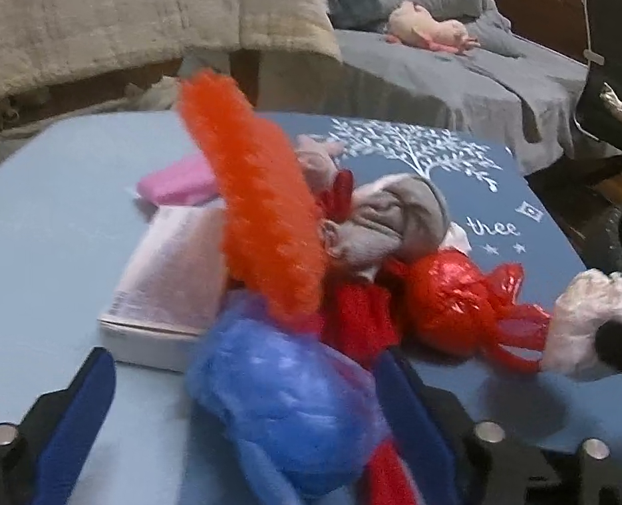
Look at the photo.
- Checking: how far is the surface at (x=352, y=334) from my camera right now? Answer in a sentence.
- The image puts the surface at (x=352, y=334) at a depth of 174 mm.
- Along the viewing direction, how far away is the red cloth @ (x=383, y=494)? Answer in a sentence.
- The red cloth @ (x=383, y=494) has a depth from the camera of 136 mm.
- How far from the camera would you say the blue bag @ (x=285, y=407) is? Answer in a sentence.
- Looking through the camera, the blue bag @ (x=285, y=407) is about 121 mm away.
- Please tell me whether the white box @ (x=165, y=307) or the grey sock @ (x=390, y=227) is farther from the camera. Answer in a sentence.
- For the white box @ (x=165, y=307) versus the grey sock @ (x=390, y=227), the deeper object is the grey sock.
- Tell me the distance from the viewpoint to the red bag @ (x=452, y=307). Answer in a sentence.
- The distance from the camera to the red bag @ (x=452, y=307) is 194 mm.
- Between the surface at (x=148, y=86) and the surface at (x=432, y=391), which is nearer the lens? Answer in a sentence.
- Of the surface at (x=148, y=86) and the surface at (x=432, y=391), the one nearer the lens is the surface at (x=432, y=391).
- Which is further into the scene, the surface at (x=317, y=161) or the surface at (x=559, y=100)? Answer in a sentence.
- Measured from the camera, the farther of the surface at (x=317, y=161) and the surface at (x=559, y=100) is the surface at (x=559, y=100).
